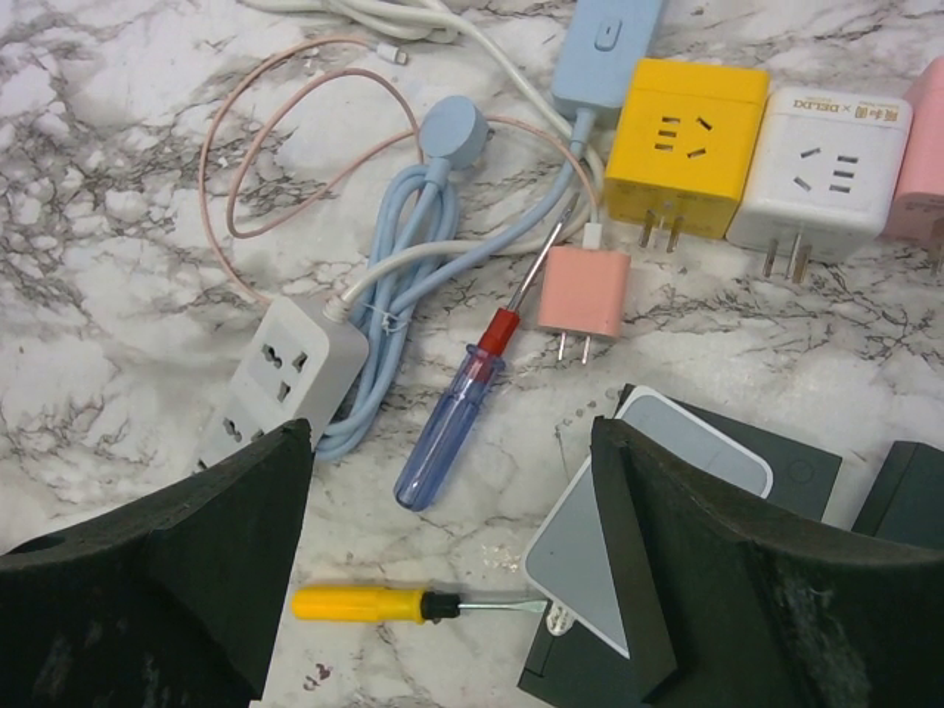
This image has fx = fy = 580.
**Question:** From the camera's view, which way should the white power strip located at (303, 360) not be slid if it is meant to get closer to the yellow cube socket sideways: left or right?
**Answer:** left

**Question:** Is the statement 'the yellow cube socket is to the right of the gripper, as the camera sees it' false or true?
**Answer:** true

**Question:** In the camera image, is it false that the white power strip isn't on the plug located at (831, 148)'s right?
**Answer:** no

